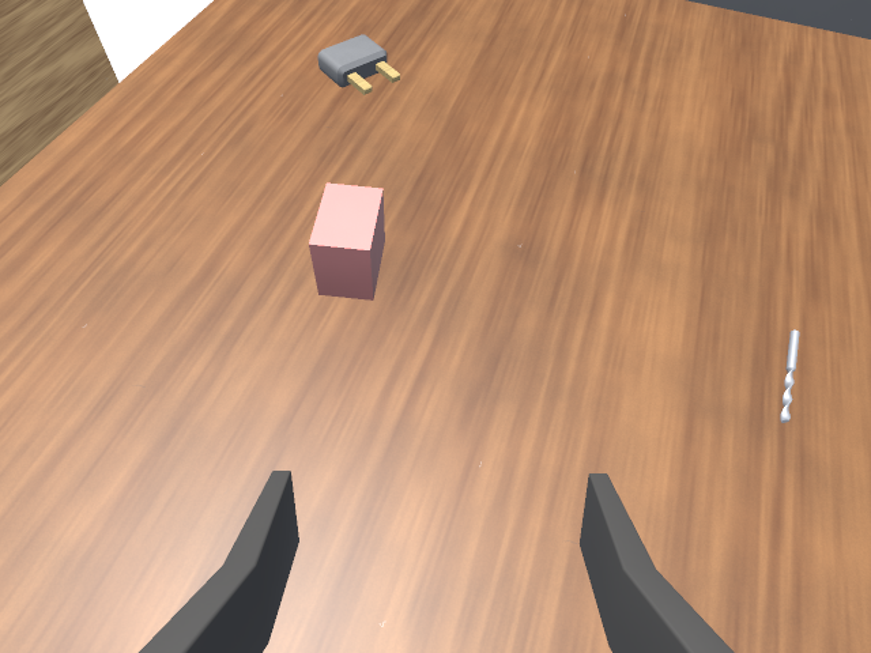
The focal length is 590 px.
Prompt: How much left-right adjustment before the fingers are lined up with the block located at (349, 241)? A rough figure will do. Reply in plain English.
Response: Close to 4 cm to the left.

Prompt: How much left-right adjustment before the fingers are lined up with the charger located at (355, 63)? A rough figure will do. Reply in plain English.
Response: Close to 5 cm to the left.

Prompt: How much left-right adjustment before the fingers are lined up with the drill bit located at (790, 377)? A rough figure will do. Reply in plain English.
Response: Close to 16 cm to the right.

Prompt: How much left-right adjustment before the fingers are lined up with the point at (531, 408)? A rough figure will do. Reply in plain English.
Response: Close to 4 cm to the right.

Prompt: How much left-right adjustment before the fingers are lined up with the point at (772, 430)? A rough figure will do. Reply in plain English.
Response: Close to 14 cm to the right.

Prompt: How much left-right adjustment before the fingers are lined up with the point at (221, 151)? A rough figure will do. Reply in plain English.
Response: Close to 13 cm to the left.

Prompt: In the direction the gripper is pointing, how far off is the block located at (349, 241)? A rough figure will do. Reply in plain English.
Response: Close to 14 cm.

Prompt: Tell me whether the hand should shift up or down, as the wrist camera sees it, to point at the block located at (349, 241). Reply in plain English.
Response: In the picture, up.

